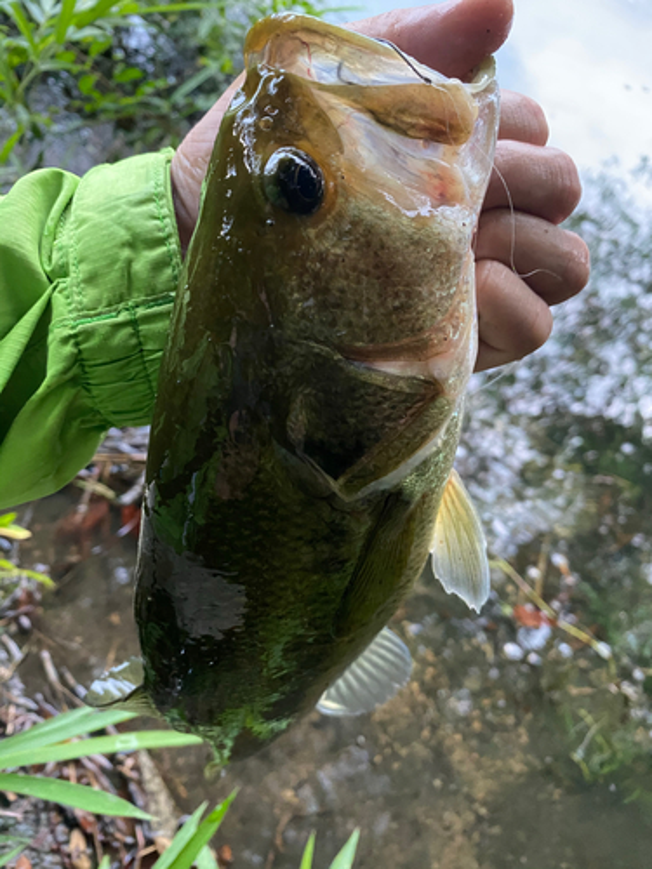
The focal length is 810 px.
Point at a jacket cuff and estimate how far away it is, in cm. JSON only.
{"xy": [120, 282], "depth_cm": 24.2}
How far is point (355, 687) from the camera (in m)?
0.306
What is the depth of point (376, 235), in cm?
17.8
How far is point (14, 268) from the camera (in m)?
0.246
